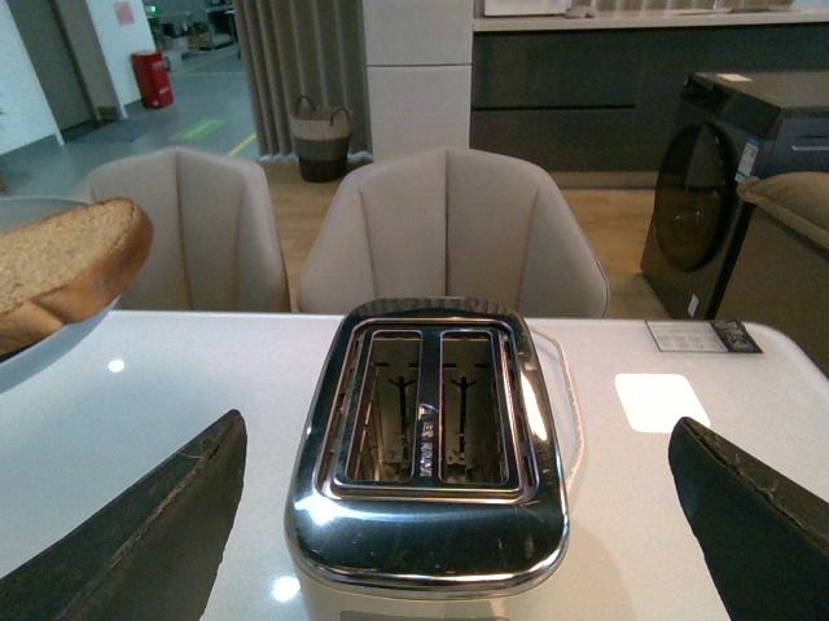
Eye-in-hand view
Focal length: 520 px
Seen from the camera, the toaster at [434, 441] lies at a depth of 303mm.
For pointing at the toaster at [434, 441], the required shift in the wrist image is down.
